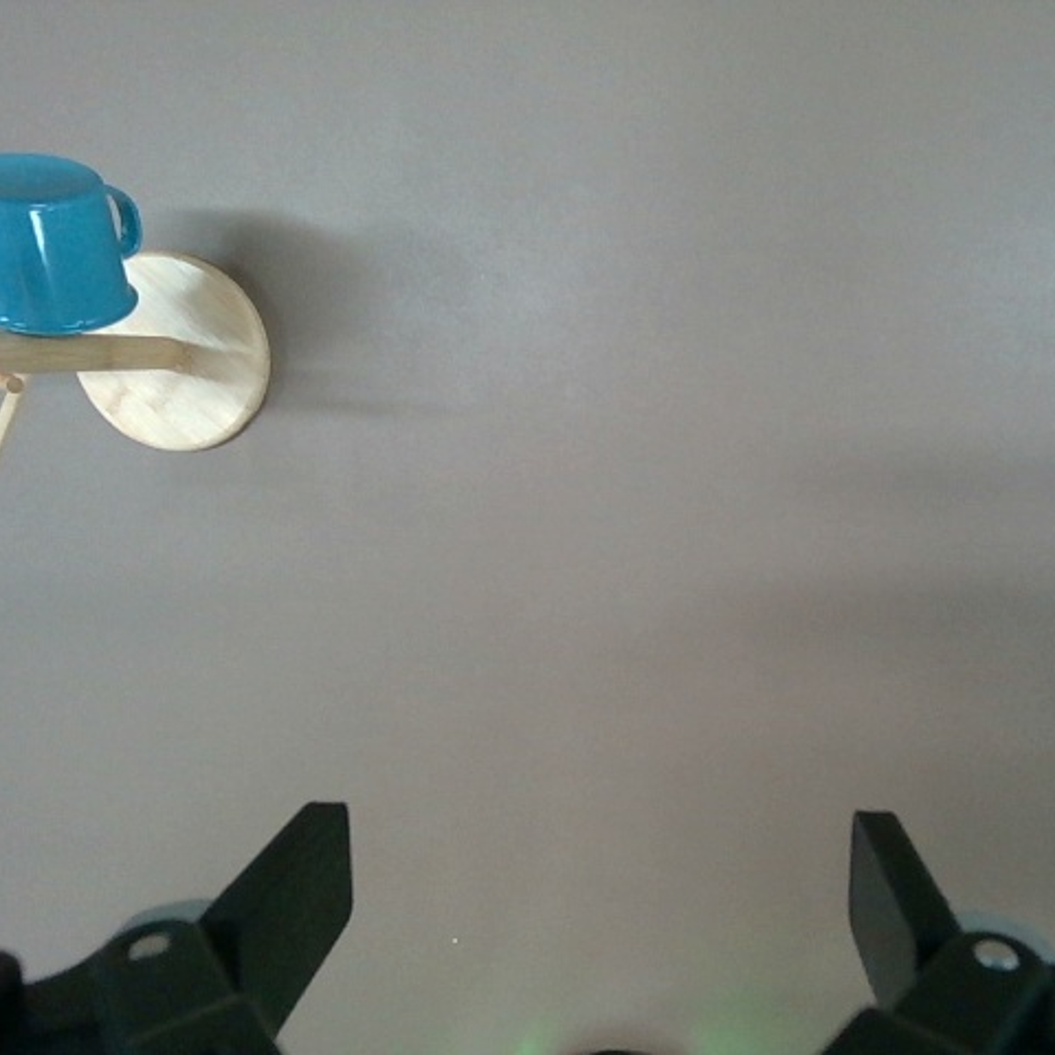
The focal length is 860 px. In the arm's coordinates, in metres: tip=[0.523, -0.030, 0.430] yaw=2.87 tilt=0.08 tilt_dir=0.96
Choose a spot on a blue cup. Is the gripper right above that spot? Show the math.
Blue cup: at (45, 240)
Spot straight below the gripper: (657, 525)
Offset right in the picture: about -0.295 m
Offset up in the picture: about 0.169 m
Picture right, in the arm's axes = (cos(yaw), sin(yaw)) = (cos(2.87), sin(2.87)) = (-0.963, 0.268)
Picture up, in the arm's axes = (-sin(yaw), cos(yaw)) = (-0.268, -0.963)
Move = offset right * picture right + offset up * picture up = -0.295 * (-0.963, 0.268) + 0.169 * (-0.268, -0.963) = (0.239, -0.242) m
Goal = tip + move = (0.523, -0.030) + (0.239, -0.242) = (0.762, -0.272) m
Distance to move = sqrt(0.239^2 + (-0.242)^2) = 0.340 m
Lined up (within 0.02 m)? 0.340 >= 0.02, so no
